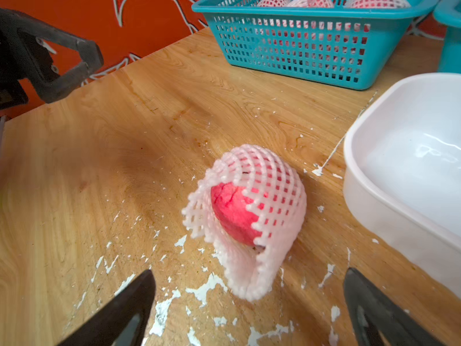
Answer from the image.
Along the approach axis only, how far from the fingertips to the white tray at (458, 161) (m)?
Approx. 0.117 metres
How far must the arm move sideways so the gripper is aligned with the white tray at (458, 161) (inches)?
Right: 8.3 inches
